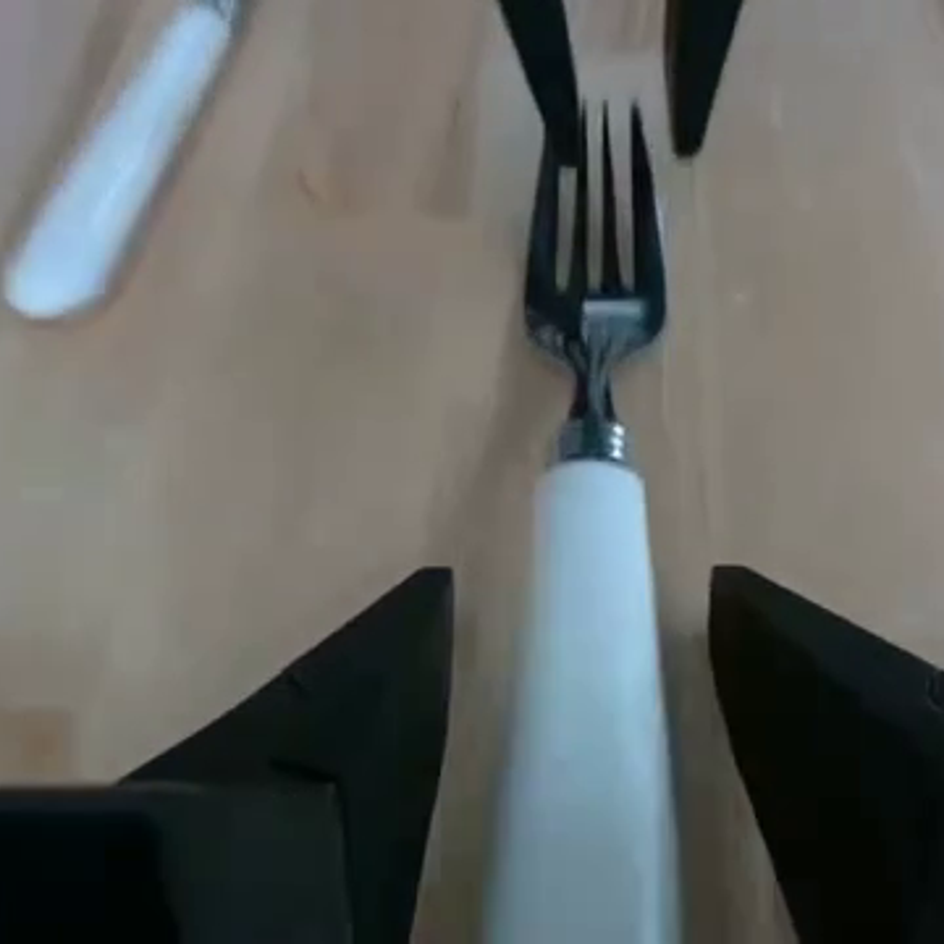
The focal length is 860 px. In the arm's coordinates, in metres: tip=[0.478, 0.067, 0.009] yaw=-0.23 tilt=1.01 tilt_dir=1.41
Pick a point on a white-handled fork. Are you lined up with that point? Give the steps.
White-handled fork: pixel (586, 604)
Where the gripper would land if lowered straight down: (600, 608)
Error right in the picture ≈ -0.002 m
Error up in the picture ≈ -0.006 m
Picture right, in the arm's axes = (cos(yaw), sin(yaw)) = (cos(-0.23), sin(-0.23)) = (0.974, -0.228)
Picture up, in the arm's axes = (-sin(yaw), cos(yaw)) = (0.228, 0.974)
Move = error right × picture right + error up × picture up = -0.002 × (0.974, -0.228) + (-0.006) × (0.228, 0.974) = (-0.003, -0.005) m
Target = tip + move = (0.478, 0.067) + (-0.003, -0.005) = (0.475, 0.062) m
Length of the move = √((-0.003)² + (-0.005)²) = 0.006 m
Lined up (within 0.02 m)? 0.006 < 0.02, so yes
